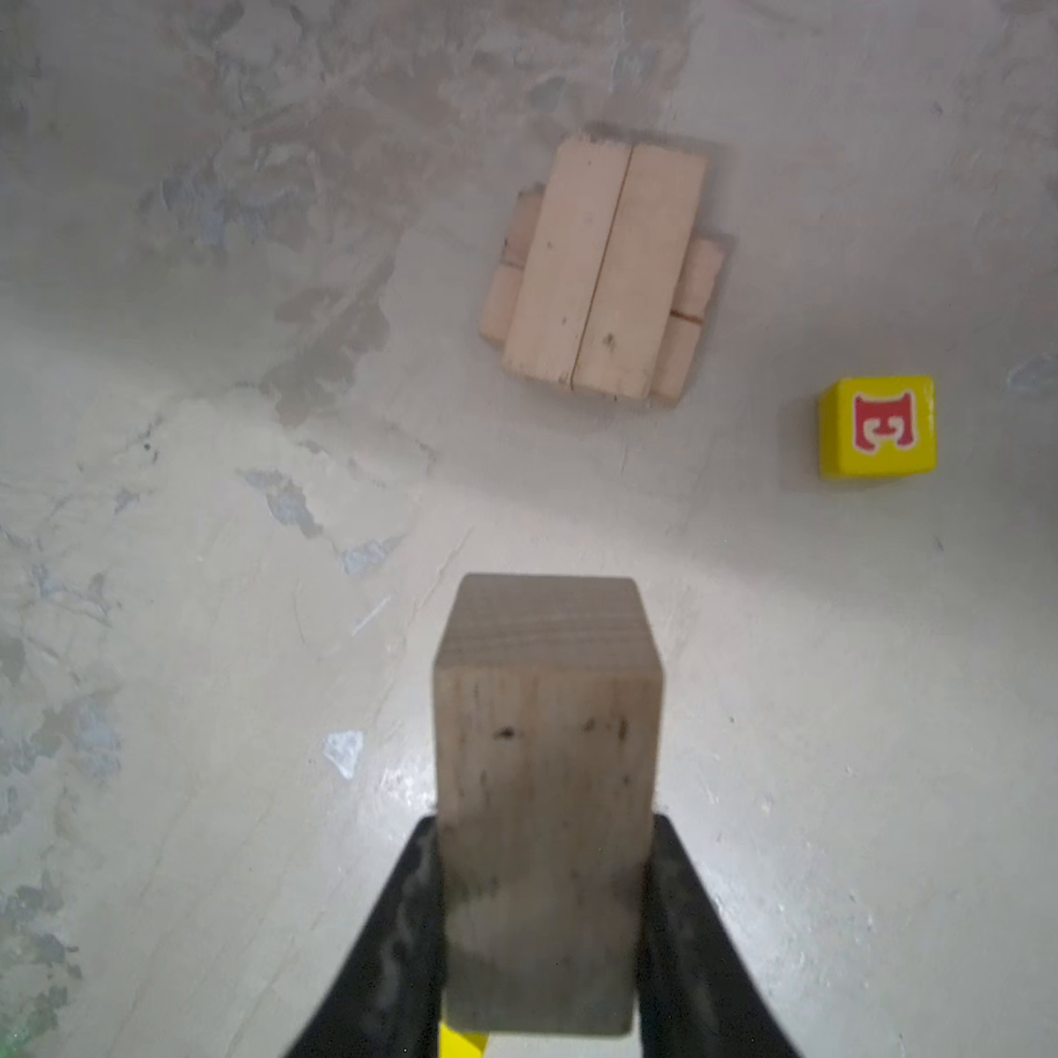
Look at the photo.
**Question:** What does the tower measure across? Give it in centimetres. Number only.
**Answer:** 7.4

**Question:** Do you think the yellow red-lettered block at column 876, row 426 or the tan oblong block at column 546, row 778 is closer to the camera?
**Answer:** tan oblong block

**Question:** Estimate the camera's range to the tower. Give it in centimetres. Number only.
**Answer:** 19.3

